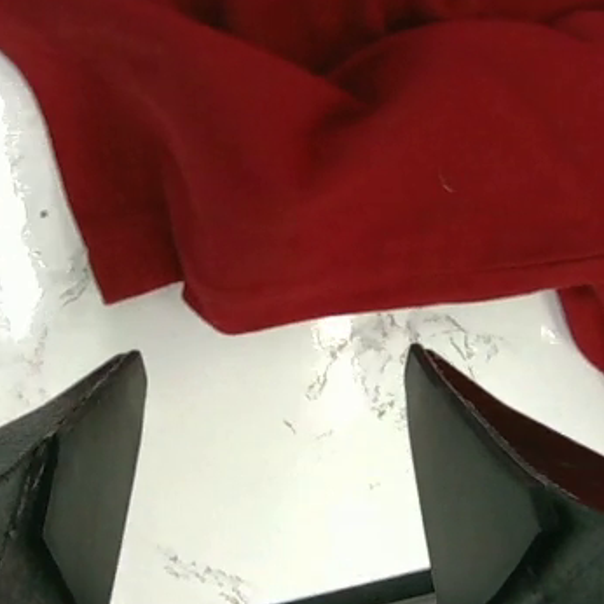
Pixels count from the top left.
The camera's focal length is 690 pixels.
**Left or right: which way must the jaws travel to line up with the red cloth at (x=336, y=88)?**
Hmm, right.

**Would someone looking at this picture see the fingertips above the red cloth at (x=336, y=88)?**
No.

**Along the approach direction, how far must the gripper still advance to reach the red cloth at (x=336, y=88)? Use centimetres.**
Roughly 8.5 cm ahead of the tips.

